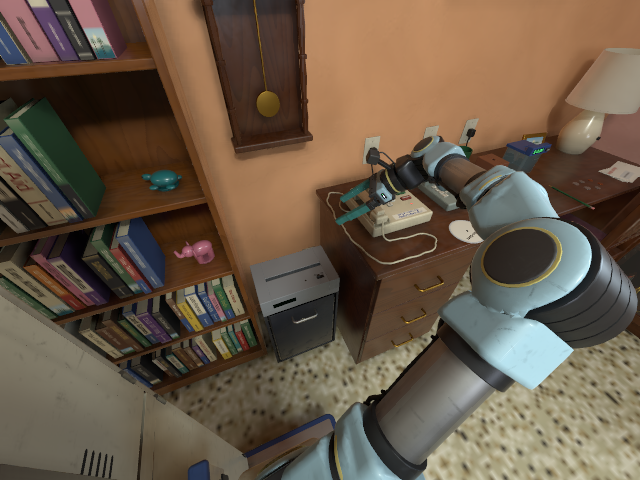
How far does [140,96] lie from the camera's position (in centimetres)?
67.3

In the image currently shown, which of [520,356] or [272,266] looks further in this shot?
[272,266]

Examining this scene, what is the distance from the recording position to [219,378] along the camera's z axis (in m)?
1.26

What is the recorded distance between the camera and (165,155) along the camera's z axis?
78.5cm

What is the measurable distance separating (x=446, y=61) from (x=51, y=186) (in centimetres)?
124.6

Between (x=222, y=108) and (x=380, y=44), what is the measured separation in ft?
1.80

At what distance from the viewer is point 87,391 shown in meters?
0.27

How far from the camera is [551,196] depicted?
104.6cm

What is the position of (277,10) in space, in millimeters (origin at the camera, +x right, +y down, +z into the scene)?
(-111, -601, 675)

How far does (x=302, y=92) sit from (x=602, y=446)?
1.81m

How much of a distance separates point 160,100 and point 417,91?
884 mm

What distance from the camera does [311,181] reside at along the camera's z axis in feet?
3.54

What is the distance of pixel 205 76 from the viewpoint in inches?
28.31

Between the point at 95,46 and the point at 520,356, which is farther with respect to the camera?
the point at 95,46

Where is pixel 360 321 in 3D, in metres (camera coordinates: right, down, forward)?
(0.167, 0.336, 1.062)

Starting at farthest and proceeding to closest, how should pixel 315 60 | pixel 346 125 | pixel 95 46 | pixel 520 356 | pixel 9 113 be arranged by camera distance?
pixel 346 125
pixel 315 60
pixel 9 113
pixel 95 46
pixel 520 356

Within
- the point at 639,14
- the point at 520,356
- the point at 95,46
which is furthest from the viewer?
the point at 639,14

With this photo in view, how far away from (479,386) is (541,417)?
4.567 ft

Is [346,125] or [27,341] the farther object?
[346,125]

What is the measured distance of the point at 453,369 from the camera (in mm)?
246

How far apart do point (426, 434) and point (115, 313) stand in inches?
39.41

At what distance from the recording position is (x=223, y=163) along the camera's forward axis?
2.932ft

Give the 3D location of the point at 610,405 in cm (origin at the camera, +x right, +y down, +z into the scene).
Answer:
(132.3, 75.4, 117.2)
